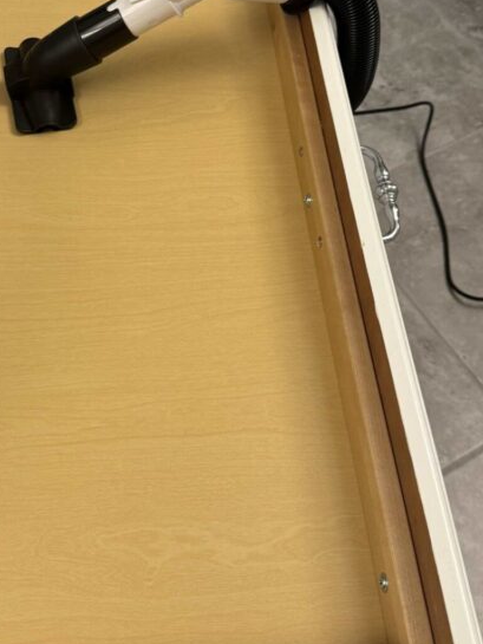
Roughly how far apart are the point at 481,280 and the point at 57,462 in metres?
1.09

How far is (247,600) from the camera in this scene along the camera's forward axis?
0.70m

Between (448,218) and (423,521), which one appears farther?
(448,218)

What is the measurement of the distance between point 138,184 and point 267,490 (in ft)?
1.07

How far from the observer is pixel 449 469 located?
147 centimetres

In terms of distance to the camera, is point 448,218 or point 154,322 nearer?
point 154,322

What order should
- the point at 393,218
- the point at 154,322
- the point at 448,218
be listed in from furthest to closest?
1. the point at 448,218
2. the point at 393,218
3. the point at 154,322

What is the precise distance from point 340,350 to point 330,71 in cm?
28

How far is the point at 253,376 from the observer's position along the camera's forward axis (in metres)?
0.79

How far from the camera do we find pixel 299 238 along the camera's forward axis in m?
0.87

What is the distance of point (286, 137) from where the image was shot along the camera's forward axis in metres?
0.93

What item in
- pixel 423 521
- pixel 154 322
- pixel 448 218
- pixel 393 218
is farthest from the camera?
pixel 448 218

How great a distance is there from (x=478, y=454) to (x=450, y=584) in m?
0.87

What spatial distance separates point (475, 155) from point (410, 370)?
117 cm

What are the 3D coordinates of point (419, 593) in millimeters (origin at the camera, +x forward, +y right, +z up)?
(676, 125, -191)

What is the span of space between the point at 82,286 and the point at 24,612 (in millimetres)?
282

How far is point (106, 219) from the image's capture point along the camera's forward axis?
86 cm

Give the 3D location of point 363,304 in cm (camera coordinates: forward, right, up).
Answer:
(78, 10, 2)

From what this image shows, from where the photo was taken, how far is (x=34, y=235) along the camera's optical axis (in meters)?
0.84

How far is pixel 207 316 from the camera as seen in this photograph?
0.82 m

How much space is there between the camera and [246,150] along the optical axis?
0.92 metres

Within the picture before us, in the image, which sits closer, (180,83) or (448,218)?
(180,83)

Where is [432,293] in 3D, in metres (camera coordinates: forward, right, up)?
(1.62, 0.33, 0.05)
